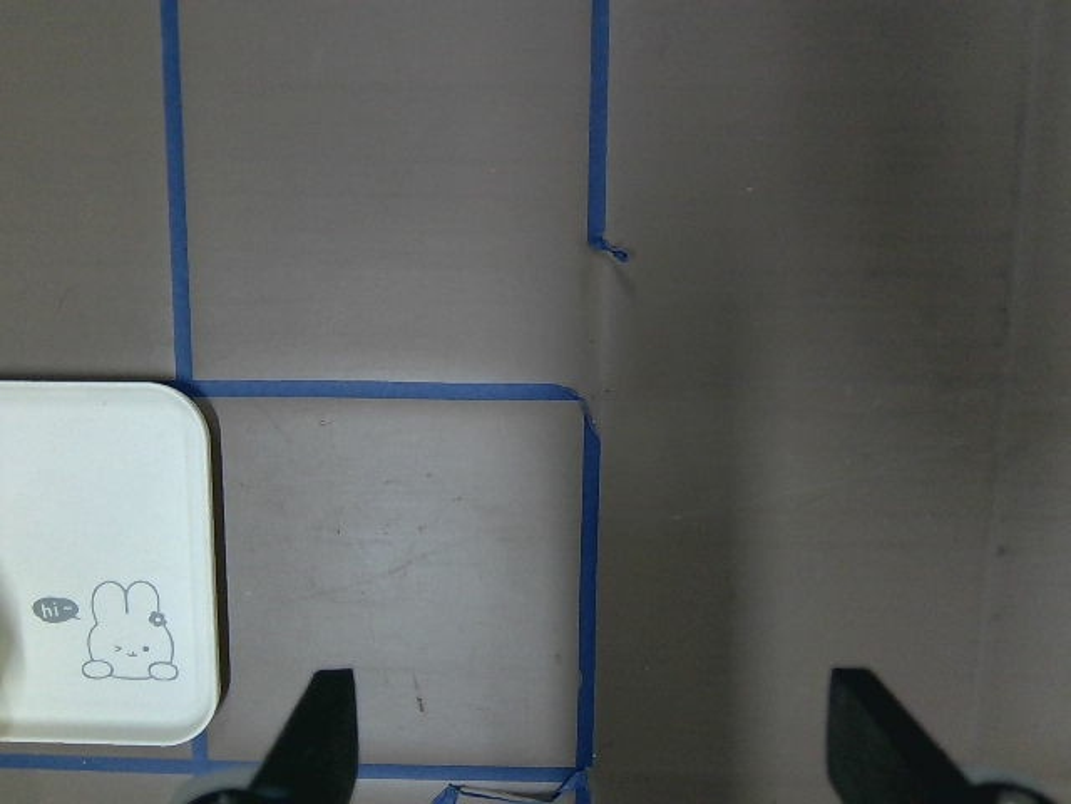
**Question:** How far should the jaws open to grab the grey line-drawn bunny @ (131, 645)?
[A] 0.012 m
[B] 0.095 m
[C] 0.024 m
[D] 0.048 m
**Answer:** [D]

